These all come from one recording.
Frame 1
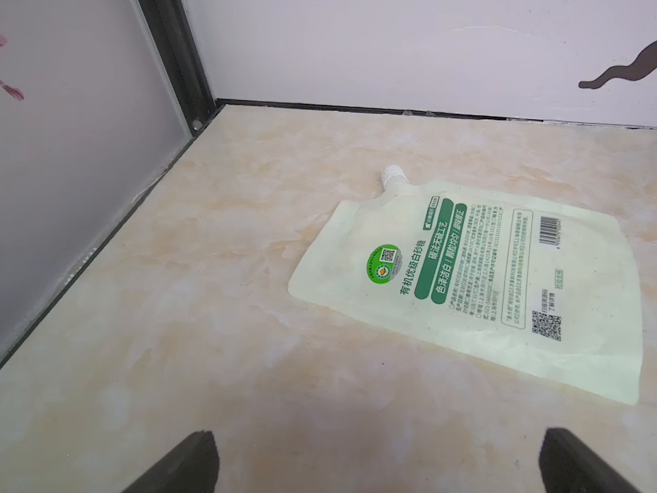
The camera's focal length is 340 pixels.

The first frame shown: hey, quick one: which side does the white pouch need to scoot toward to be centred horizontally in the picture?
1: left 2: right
1

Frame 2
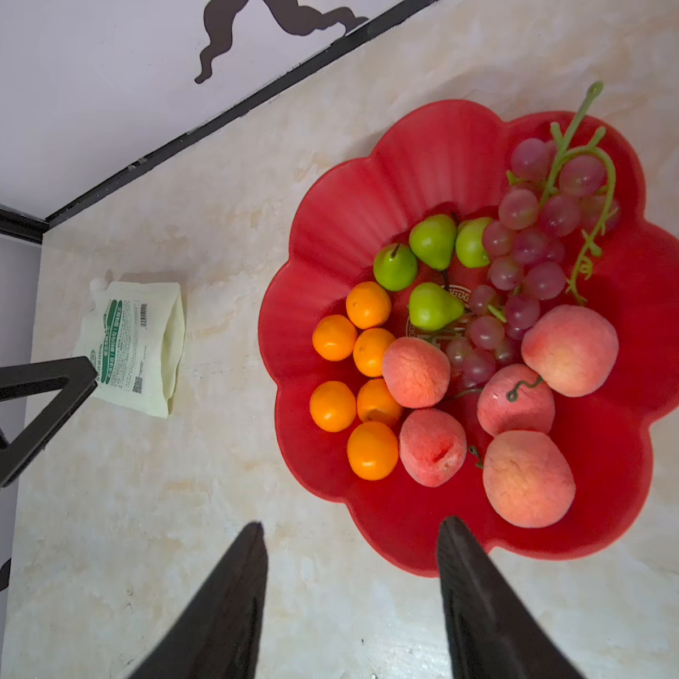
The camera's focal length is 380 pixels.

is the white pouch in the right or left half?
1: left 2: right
1

